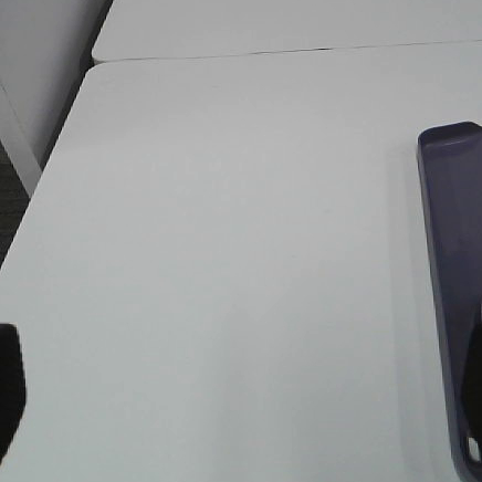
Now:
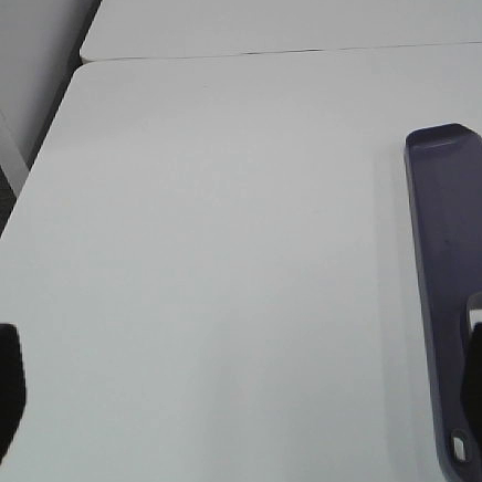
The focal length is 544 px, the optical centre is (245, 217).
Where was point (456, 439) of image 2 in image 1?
[470, 439]
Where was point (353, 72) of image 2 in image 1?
[364, 70]
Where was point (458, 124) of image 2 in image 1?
[471, 122]
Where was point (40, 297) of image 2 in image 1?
[54, 297]
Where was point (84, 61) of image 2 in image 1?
[96, 62]
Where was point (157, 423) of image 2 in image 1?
[170, 423]
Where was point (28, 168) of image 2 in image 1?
[41, 169]
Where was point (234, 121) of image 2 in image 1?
[246, 120]
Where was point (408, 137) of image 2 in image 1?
[420, 136]
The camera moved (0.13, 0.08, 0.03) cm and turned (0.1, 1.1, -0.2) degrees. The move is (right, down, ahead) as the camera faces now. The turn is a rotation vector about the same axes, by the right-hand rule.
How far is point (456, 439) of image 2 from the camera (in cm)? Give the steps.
In image 1: (470, 439)
Lens distortion: small
Corrected for the turn = (470, 439) rotated by (-0.1, -1.1, 0.2) degrees = (457, 439)
Shift in x = 457 - 456 = 1 px, too small to triangulate
Depth by eye: about 36.1 cm
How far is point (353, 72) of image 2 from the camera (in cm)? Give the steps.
In image 1: (364, 70)
Lens distortion: small
Corrected for the turn = (364, 70) rotated by (-0.1, -1.1, 0.2) degrees = (354, 72)
Shift in x = 354 - 353 = 1 px, too small to triangulate
Depth by eye: about 63.9 cm
